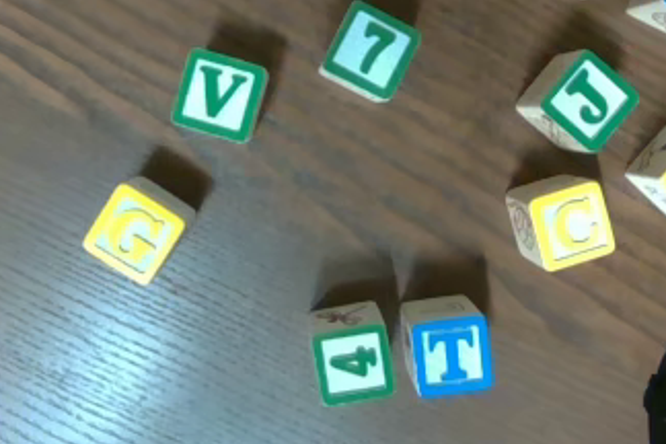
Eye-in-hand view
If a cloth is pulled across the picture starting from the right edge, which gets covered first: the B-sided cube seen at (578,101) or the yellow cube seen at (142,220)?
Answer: The B-sided cube
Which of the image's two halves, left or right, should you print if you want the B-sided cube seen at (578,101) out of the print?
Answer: Left
